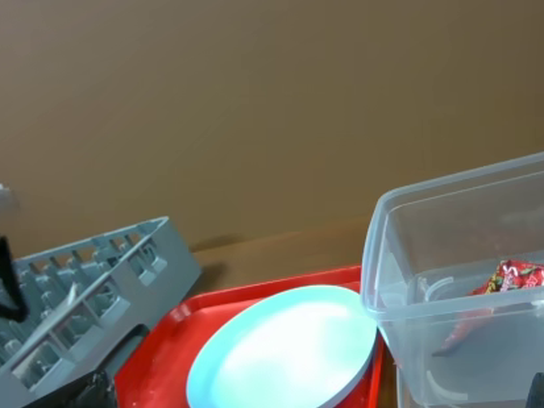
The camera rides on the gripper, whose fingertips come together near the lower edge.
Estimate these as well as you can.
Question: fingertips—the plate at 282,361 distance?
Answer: I'd put it at 31.8 cm.

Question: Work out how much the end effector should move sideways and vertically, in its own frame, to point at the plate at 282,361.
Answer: It's 3.8 cm to the left and 20.2 cm down.

